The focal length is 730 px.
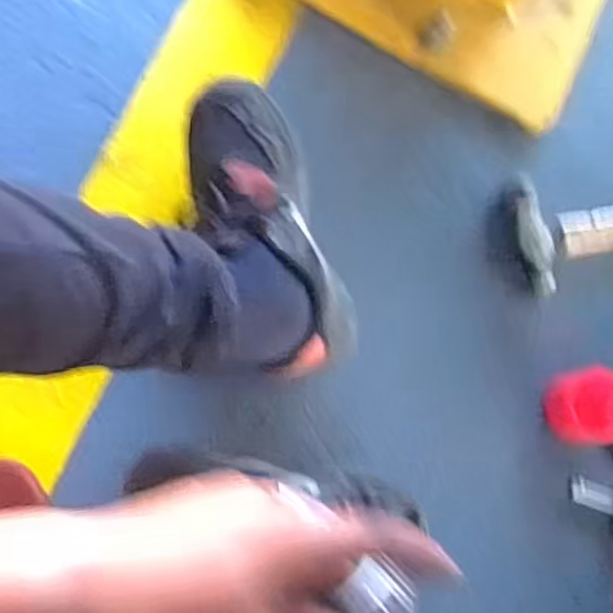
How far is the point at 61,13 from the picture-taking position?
0.733 m

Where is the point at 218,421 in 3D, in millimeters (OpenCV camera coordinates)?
(-87, 112, 691)

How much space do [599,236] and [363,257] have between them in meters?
0.265

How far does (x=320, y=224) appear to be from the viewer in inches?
30.87

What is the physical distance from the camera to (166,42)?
730 millimetres

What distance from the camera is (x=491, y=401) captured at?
0.755 metres

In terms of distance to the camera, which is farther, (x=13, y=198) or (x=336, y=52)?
(x=336, y=52)

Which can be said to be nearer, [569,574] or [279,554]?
[279,554]

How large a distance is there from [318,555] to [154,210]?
47.4 cm

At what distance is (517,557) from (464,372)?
19.4 cm

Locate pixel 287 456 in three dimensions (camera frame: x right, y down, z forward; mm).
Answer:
(-21, 145, 689)

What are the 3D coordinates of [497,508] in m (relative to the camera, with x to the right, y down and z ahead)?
(0.189, 0.206, 0.744)

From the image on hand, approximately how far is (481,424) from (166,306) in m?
0.381

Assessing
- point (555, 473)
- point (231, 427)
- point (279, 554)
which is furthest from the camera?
point (555, 473)

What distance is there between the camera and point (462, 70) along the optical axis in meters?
0.833

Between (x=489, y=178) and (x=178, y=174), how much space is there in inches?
12.76

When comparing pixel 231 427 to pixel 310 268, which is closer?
pixel 310 268

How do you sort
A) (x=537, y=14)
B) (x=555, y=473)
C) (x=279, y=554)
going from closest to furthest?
(x=279, y=554) < (x=555, y=473) < (x=537, y=14)

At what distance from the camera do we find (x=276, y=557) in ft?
0.913

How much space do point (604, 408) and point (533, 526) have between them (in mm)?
139

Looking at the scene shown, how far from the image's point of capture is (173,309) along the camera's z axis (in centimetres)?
51.7

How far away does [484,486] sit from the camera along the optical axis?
741 millimetres

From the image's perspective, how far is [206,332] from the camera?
1.774 ft
